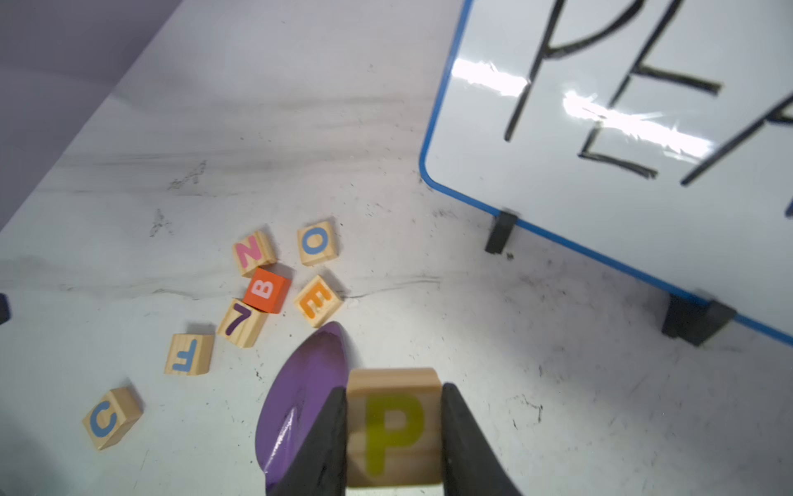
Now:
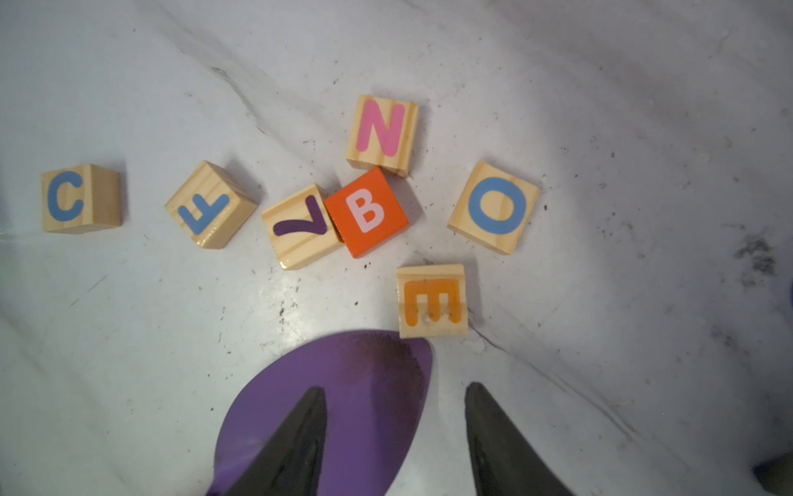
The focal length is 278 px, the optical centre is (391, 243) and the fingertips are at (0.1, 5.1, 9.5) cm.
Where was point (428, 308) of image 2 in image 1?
[315, 304]
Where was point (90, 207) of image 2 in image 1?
[121, 412]
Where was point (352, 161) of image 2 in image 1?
[245, 275]
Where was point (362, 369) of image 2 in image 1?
[306, 357]
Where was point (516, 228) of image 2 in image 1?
[328, 242]
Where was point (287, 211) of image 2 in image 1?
[228, 320]
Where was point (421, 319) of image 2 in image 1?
[316, 311]
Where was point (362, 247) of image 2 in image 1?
[273, 306]
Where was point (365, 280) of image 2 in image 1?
[287, 321]
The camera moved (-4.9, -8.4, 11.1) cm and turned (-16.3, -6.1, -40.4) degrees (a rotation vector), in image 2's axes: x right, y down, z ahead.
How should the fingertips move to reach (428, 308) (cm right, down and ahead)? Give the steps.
Same point in image 1: (315, 304)
Lens distortion: small
With the camera's turn undone = (315, 304) rotated by (16.3, 6.1, 40.4) degrees = (350, 177)
Parallax in y = 177 - 308 = -131 px
Pixels from centre = 177 - 243 = -66 px
Depth = (focal length * move down - pixels from centre * move ahead) / parallax = (278 * (-8.4) - (-66) * 11.1) / (-131) = (-2335.2 - (-732.6)) / (-131) = -1602.6 / (-131) = 12.2 cm
Right of the camera: about 1.6 cm
Down from the camera: about 2.6 cm
Offset = (right, down, depth) - fingertips = (1.6, 2.6, 12.2) - (0.1, 5.1, 9.5) = (1.5, -2.5, 2.7) cm
Would the fingertips close on that exact spot? no
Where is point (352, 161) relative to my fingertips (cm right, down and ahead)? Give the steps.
Same point in image 1: (245, 275)
Lens distortion: small, but non-square pixels can throw off triangulation
Depth by eye: about 13.4 cm
Right of the camera: about -1.9 cm
Down from the camera: about -3.7 cm
Offset = (right, down, depth) - fingertips = (-1.9, -3.7, 13.4) - (0.1, 5.1, 9.5) = (-2.0, -8.8, 3.9) cm
Would the fingertips close on that exact spot? no
